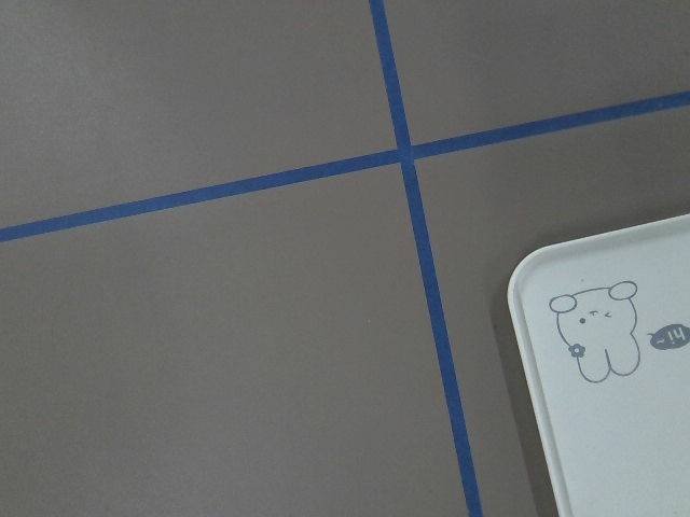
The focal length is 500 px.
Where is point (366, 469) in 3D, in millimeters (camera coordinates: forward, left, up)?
(354, -14, -147)

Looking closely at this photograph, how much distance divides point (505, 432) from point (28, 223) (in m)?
0.381

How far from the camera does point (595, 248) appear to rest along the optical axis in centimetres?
34.5

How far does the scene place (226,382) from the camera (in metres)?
0.363

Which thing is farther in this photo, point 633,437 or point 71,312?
point 71,312

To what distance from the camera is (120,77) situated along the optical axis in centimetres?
37.6

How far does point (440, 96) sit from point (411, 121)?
2.7cm

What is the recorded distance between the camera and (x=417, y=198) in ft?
1.175

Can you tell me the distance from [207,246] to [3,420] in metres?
0.203

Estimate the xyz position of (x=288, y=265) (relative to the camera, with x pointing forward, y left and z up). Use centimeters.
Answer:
(36.3, 4.1, -0.3)

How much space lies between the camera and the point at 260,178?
1.201 ft

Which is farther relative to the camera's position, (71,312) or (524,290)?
(71,312)

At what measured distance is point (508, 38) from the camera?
0.358 meters

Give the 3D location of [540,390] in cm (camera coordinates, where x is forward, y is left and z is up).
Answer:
(34.6, -13.5, -8.9)

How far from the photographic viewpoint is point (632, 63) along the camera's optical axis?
0.351 metres

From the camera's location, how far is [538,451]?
347mm

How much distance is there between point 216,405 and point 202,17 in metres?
0.287

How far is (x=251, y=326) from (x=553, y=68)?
0.284 m

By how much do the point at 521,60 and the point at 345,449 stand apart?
304 mm

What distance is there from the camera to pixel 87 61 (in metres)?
0.378
